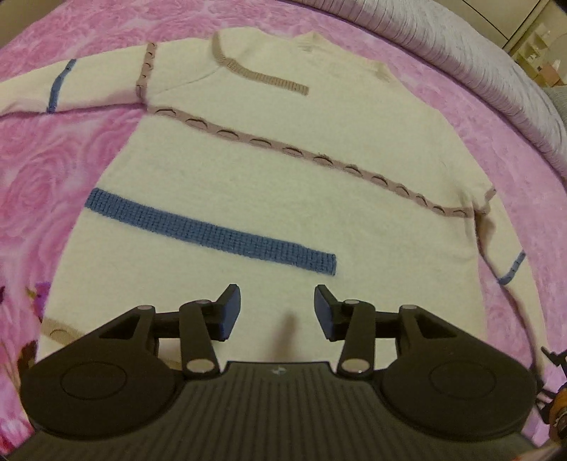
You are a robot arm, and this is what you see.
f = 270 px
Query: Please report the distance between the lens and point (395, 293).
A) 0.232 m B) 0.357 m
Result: A
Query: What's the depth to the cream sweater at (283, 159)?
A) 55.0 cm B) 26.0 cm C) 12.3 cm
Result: B
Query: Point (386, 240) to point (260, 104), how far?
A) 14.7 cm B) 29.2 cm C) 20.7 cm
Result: C
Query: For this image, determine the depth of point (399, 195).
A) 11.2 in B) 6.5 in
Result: A
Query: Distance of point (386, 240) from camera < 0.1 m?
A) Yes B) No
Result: B
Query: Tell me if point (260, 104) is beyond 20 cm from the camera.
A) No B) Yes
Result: B
